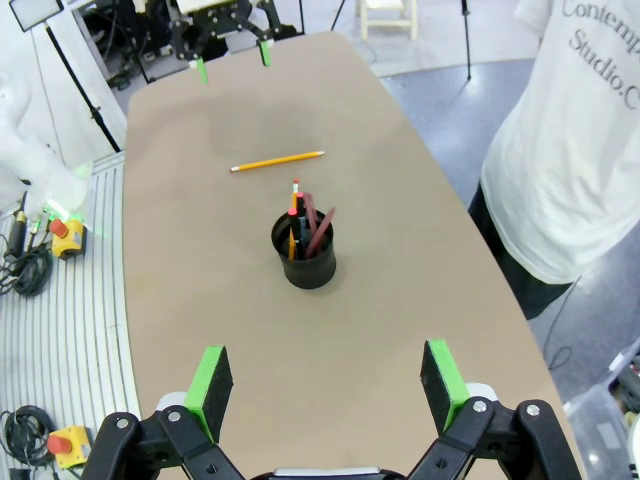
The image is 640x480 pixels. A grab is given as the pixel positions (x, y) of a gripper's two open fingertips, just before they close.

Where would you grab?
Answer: [[286, 238], [338, 243]]

